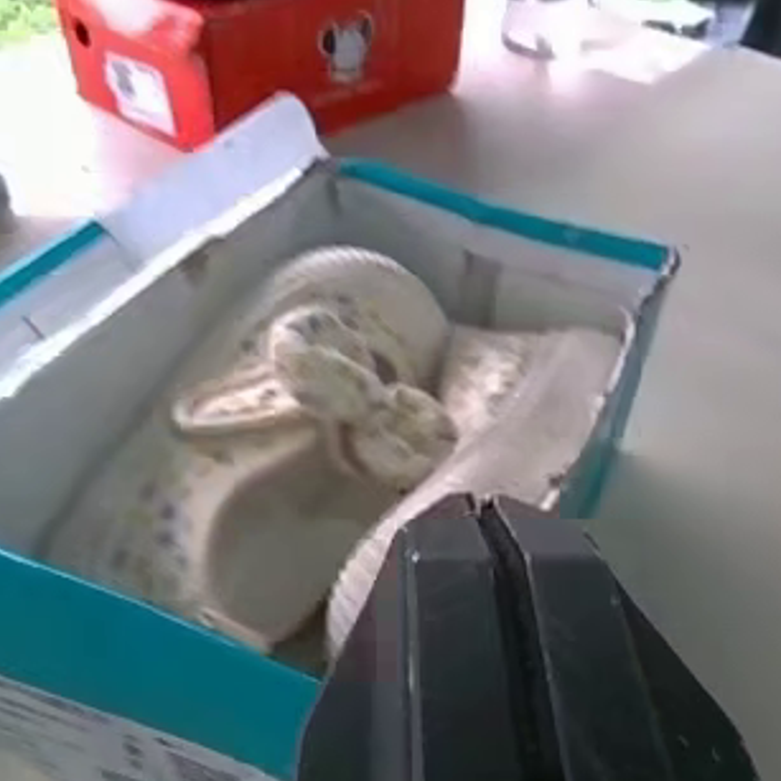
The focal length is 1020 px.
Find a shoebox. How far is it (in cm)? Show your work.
Location: (359, 47)
Edges: (70, 49), (460, 43)
Size in pixels = sqrt((460 - 70)^2 + (49 - 43)^2) = 390 px
Actual size ≈ 23.6 cm
Distance from the camera = focal length * actual size / size in pixels = 1020 * 23.6 / 390 = 61.7 cm
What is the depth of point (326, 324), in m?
0.294
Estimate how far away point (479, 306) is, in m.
0.365
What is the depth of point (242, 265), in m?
0.324
